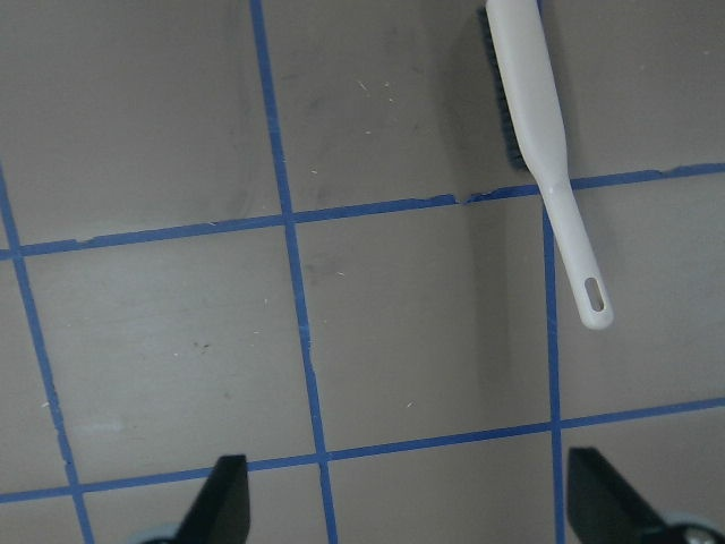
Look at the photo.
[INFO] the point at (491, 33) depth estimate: 447 mm
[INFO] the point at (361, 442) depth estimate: 520 mm
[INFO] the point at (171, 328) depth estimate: 486 mm
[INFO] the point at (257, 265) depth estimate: 478 mm
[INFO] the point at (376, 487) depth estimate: 531 mm
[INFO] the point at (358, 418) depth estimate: 515 mm
